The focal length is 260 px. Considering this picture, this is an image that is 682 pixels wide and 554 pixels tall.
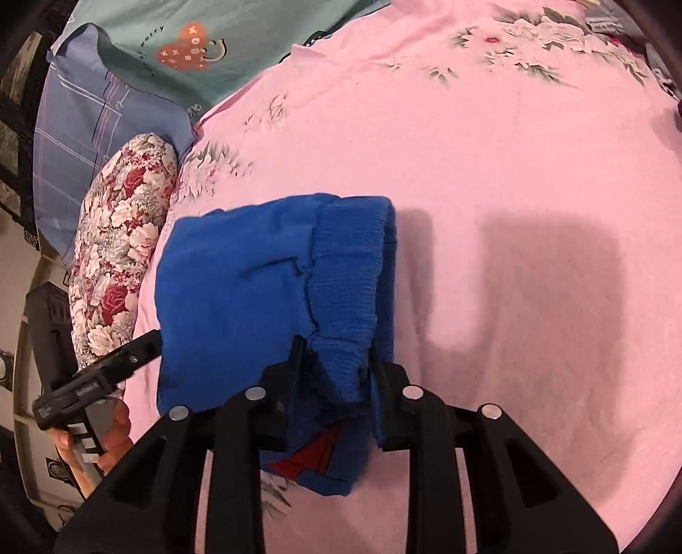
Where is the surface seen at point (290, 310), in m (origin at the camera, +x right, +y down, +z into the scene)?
(-0.022, 0.015, 0.119)

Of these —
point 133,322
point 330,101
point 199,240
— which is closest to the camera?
point 199,240

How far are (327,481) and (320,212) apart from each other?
0.446ft

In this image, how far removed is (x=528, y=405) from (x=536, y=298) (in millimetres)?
51

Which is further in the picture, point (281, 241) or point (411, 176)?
point (411, 176)

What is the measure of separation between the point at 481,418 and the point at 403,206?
0.454 ft

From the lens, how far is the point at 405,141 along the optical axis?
0.611 feet

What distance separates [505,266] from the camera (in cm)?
11.6

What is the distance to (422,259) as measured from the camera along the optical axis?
0.475 feet

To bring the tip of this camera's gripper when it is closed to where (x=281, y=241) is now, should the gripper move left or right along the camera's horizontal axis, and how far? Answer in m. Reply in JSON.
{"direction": "left", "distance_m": 0.029}

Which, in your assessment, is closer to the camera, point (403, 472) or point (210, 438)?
point (210, 438)

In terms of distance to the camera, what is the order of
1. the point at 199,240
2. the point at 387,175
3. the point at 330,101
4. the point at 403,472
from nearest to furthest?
the point at 403,472 < the point at 199,240 < the point at 387,175 < the point at 330,101

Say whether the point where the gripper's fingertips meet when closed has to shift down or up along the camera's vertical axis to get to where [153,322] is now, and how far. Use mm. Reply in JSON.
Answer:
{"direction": "down", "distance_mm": 37}

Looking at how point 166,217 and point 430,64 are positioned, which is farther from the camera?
point 166,217

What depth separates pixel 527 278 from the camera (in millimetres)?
107

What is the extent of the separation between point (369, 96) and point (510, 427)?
0.300m

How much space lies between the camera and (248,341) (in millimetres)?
125

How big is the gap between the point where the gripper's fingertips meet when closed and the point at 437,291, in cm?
6.0

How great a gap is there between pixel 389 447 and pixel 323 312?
6.2cm

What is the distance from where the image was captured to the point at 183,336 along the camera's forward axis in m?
0.142

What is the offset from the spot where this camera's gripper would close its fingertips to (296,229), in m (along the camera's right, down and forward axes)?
(-0.022, -0.061, 0.000)

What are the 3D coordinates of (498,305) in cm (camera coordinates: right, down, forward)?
(7.9, 1.3, 11.1)

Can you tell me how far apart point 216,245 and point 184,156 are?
0.555 metres

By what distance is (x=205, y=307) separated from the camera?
5.48 inches

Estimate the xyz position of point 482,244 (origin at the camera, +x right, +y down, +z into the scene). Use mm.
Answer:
(79, -18, 127)

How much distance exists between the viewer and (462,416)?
0.070 meters

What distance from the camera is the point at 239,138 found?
1.203 feet
